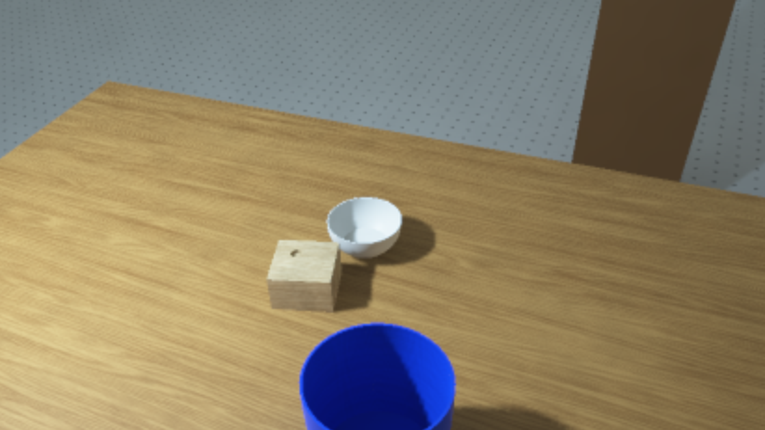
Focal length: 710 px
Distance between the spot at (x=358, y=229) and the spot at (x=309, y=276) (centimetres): 15.1 cm
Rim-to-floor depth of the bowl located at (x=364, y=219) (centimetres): 3.8 cm
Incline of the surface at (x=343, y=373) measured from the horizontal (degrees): 86 degrees
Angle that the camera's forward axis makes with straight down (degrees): 52 degrees
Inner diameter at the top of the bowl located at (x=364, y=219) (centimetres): 9.3 cm
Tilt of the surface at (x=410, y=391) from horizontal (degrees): 84 degrees
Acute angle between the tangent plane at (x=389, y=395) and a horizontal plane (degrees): 83 degrees
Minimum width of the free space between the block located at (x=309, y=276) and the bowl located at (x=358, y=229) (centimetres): 0.9 cm
